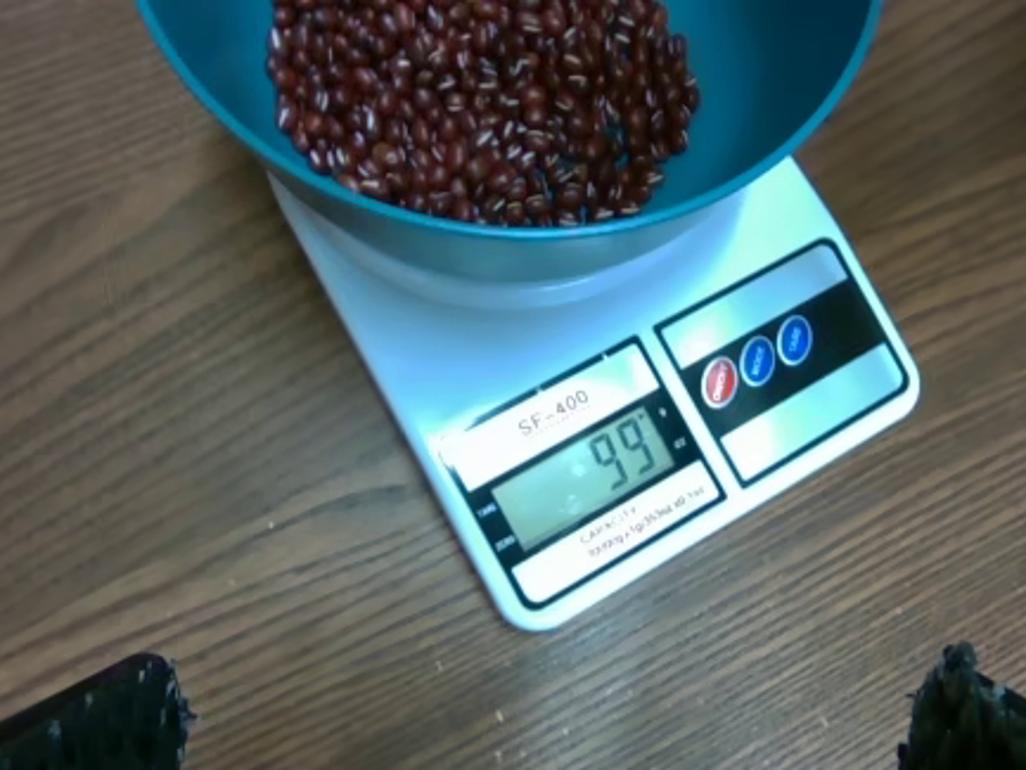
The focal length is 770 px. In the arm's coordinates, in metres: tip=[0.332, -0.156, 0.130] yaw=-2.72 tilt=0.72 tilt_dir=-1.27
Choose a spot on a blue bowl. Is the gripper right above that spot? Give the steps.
Blue bowl: pixel (776, 48)
Going straight down, the gripper lands at: (508, 663)
Error right in the picture ≈ 0.066 m
Error up in the picture ≈ 0.163 m
Picture right, in the arm's axes = (cos(yaw), sin(yaw)) = (cos(-2.72), sin(-2.72)) = (-0.912, -0.409)
Picture up, in the arm's axes = (-sin(yaw), cos(yaw)) = (0.409, -0.912)
Move = error right · picture right + error up · picture up = 0.066 · (-0.912, -0.409) + 0.163 · (0.409, -0.912) = (0.006, -0.176) m
Target = tip + move = (0.332, -0.156) + (0.006, -0.176) = (0.338, -0.332) m
Distance to move = √(0.006² + (-0.176)²) = 0.176 m
Lined up (within 0.02 m)? 0.176 ≥ 0.02, so no
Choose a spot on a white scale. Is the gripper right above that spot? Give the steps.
White scale: pixel (621, 399)
Going straight down, the gripper lands at: (508, 663)
Error right in the picture ≈ 0.031 m
Error up in the picture ≈ 0.076 m
Picture right, in the arm's axes = (cos(yaw), sin(yaw)) = (cos(-2.72), sin(-2.72)) = (-0.912, -0.409)
Picture up, in the arm's axes = (-sin(yaw), cos(yaw)) = (0.409, -0.912)
Move = error right · picture right + error up · picture up = 0.031 · (-0.912, -0.409) + 0.076 · (0.409, -0.912) = (0.003, -0.082) m
Target = tip + move = (0.332, -0.156) + (0.003, -0.082) = (0.335, -0.238) m
Distance to move = √(0.003² + (-0.082)²) = 0.082 m
Lined up (within 0.02 m)? 0.082 ≥ 0.02, so no
